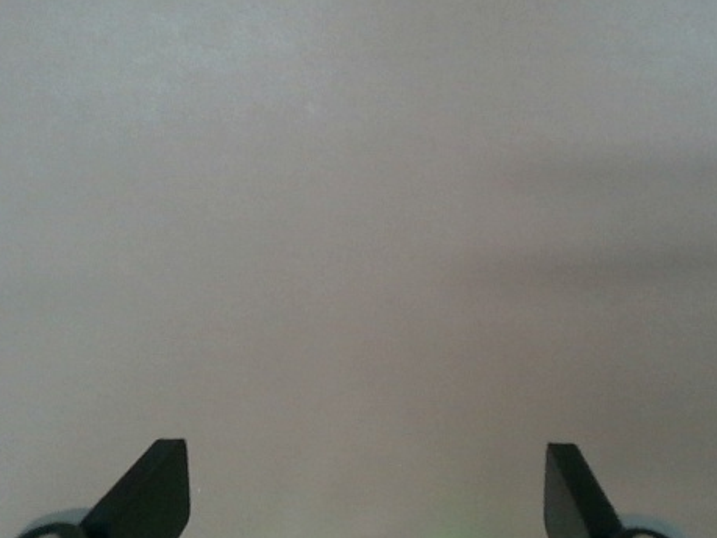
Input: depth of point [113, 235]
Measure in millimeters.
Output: 596 mm
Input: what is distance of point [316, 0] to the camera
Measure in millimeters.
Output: 521 mm
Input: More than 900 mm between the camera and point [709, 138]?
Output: no
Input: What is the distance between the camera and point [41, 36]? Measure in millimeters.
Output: 553 mm
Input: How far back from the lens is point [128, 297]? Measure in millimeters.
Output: 613 mm
